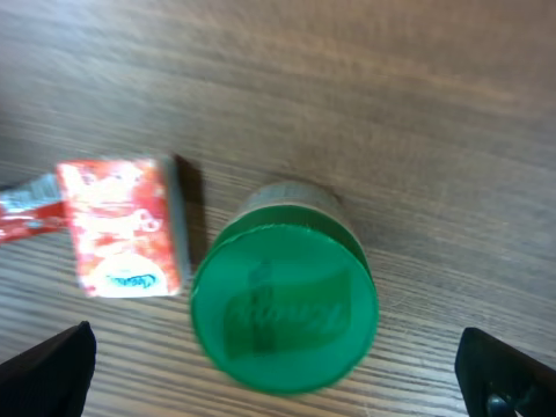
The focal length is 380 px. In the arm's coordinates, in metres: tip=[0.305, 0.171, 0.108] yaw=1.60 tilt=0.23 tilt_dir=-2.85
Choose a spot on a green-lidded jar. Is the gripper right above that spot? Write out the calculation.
Green-lidded jar: at (282, 304)
Spot straight below the gripper: (281, 290)
Offset right in the picture ≈ 0.000 m
Offset up in the picture ≈ -0.005 m
Picture right, in the arm's axes = (cos(yaw), sin(yaw)) = (cos(1.60), sin(1.60)) = (-0.029, 1.000)
Picture up, in the arm's axes = (-sin(yaw), cos(yaw)) = (-1.000, -0.029)
Move = offset right · picture right + offset up · picture up = 0.000 · (-0.029, 1.000) + (-0.005) · (-1.000, -0.029) = (0.005, 0.000) m
Goal = tip + move = (0.305, 0.171) + (0.005, 0.000) = (0.310, 0.171) m
Distance to move = √(0.005² + 0.000²) = 0.005 m
Lined up (within 0.02 m)? 0.005 < 0.02, so yes
